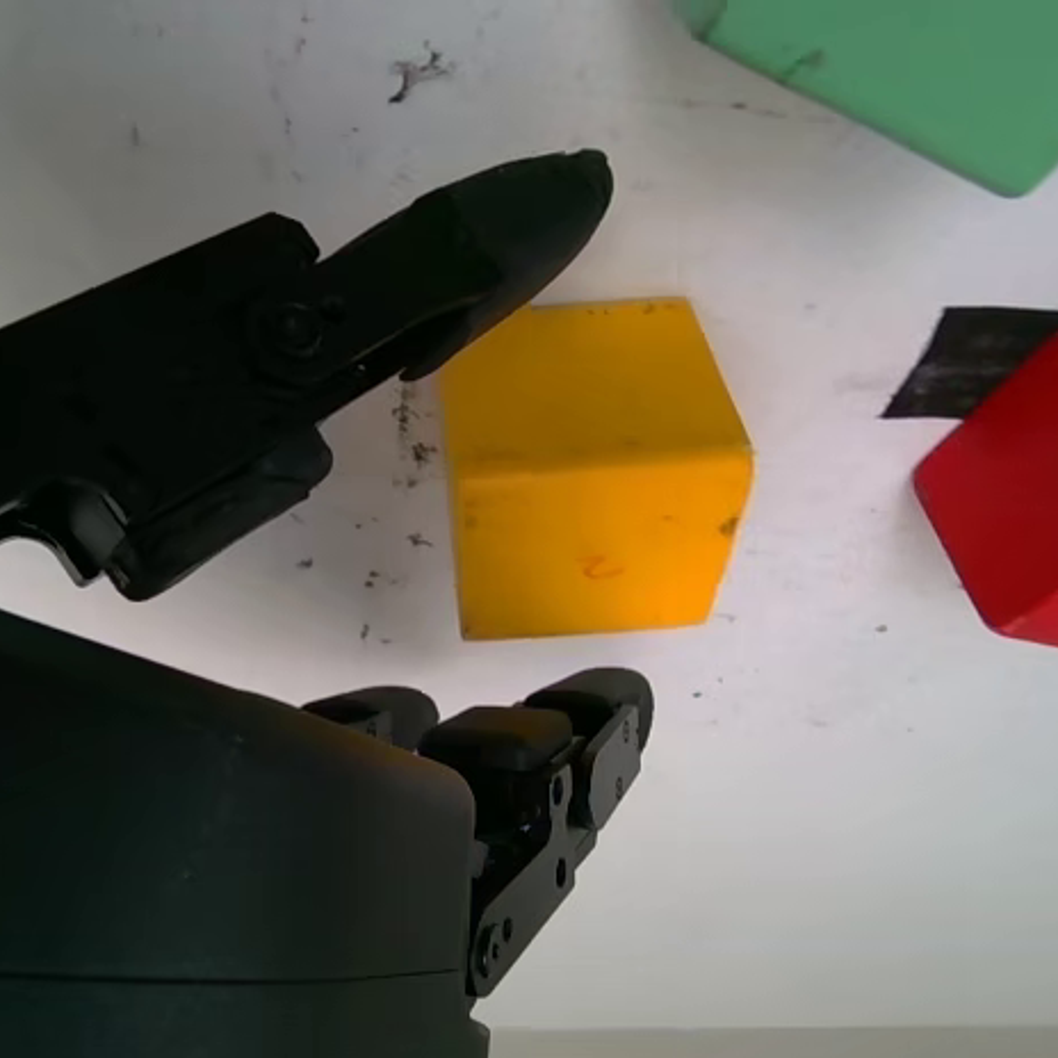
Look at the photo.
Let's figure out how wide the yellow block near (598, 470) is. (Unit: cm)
I'd say 5.0 cm.
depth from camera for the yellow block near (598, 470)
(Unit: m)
Roughly 0.148 m.
